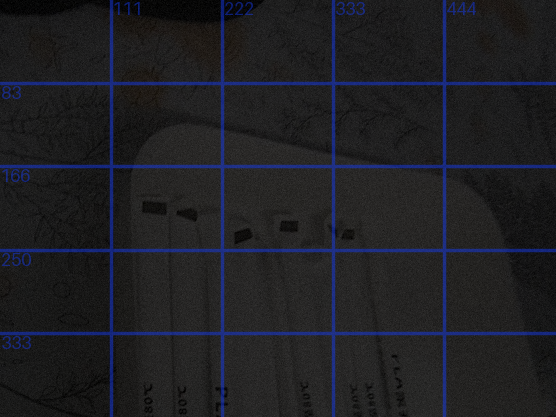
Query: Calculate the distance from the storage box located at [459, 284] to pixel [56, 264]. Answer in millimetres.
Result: Around 193 millimetres
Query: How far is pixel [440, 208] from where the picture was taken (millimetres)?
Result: Around 273 millimetres
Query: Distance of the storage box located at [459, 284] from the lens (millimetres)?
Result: Around 276 millimetres
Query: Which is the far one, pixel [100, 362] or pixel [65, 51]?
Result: Pixel [65, 51]
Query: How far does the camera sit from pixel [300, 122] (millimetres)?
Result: Around 279 millimetres
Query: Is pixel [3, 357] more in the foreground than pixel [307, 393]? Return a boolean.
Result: True
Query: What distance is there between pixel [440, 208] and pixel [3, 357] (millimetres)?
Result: Around 207 millimetres
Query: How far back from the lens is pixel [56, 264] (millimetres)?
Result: Around 177 millimetres
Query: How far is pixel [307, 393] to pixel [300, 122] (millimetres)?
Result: Around 128 millimetres
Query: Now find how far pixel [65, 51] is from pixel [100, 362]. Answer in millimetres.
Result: Around 122 millimetres
